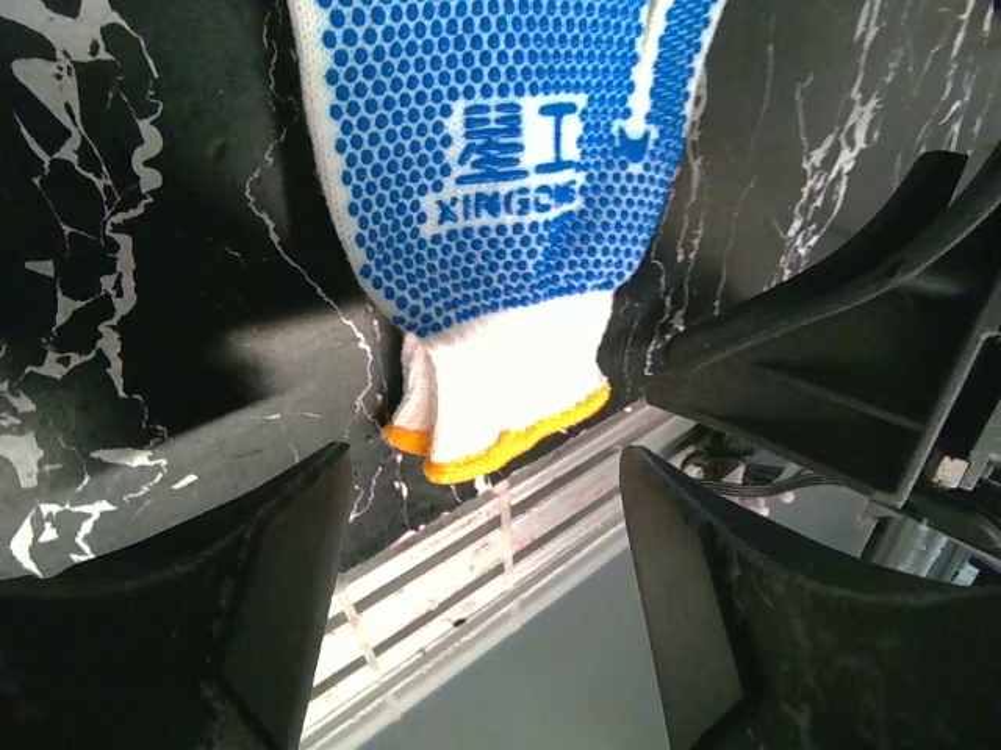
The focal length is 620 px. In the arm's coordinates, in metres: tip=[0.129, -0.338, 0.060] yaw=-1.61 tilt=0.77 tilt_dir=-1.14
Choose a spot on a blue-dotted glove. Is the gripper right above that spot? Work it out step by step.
Blue-dotted glove: at (498, 139)
Spot straight below the gripper: (379, 377)
Error right in the image ≈ 0.032 m
Error up in the image ≈ 0.065 m
Image right, in the arm's axes = (cos(yaw), sin(yaw)) = (cos(-1.61), sin(-1.61)) = (-0.039, -0.999)
Image up, in the arm's axes = (-sin(yaw), cos(yaw)) = (0.999, -0.039)
Move = error right × image right + error up × image up = 0.032 × (-0.039, -0.999) + 0.065 × (0.999, -0.039) = (0.064, -0.035) m
Goal = tip + move = (0.129, -0.338) + (0.064, -0.035) = (0.193, -0.373) m
Length of the move = √(0.064² + (-0.035)²) = 0.073 m
Lined up (within 0.02 m)? 0.073 ≥ 0.02, so no
